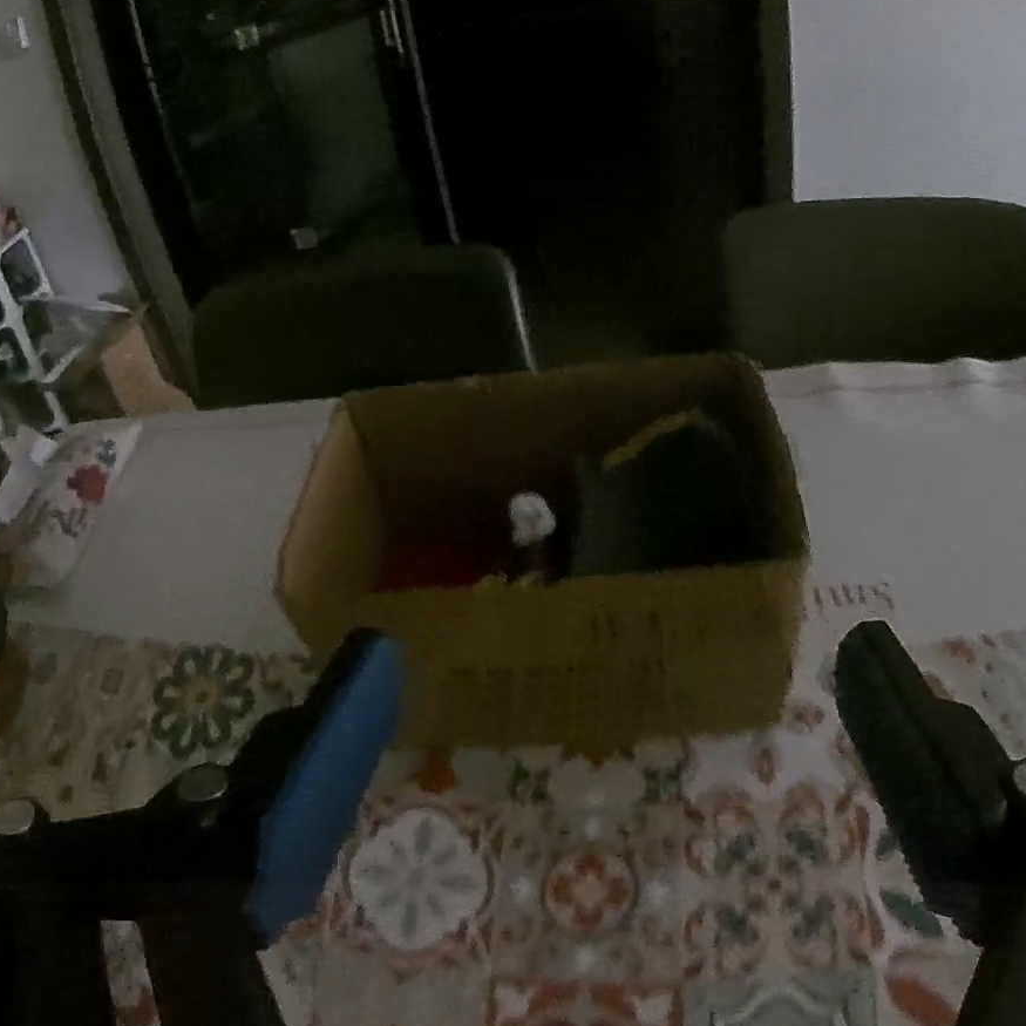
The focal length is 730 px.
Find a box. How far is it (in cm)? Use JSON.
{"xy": [593, 664], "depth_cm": 32.1}
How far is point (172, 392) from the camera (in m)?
1.708
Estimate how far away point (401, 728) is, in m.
0.374
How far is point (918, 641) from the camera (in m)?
0.407
